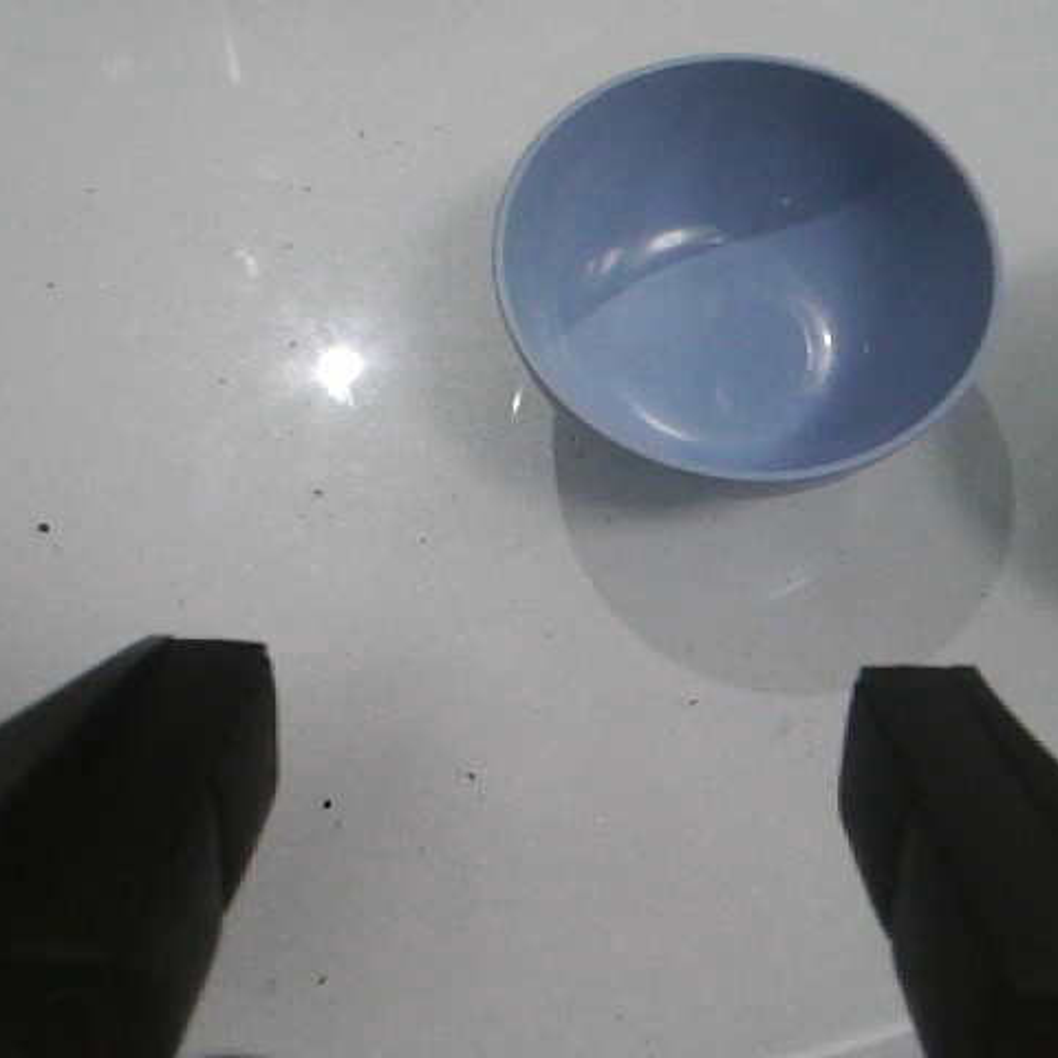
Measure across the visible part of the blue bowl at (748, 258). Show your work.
Real span ≈ 13.1 cm
Edges: (497, 268), (995, 268)
Span in pixels = 995 - 497 = 498 px
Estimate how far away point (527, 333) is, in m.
0.297
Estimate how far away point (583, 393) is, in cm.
32.6
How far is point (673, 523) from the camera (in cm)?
31.6
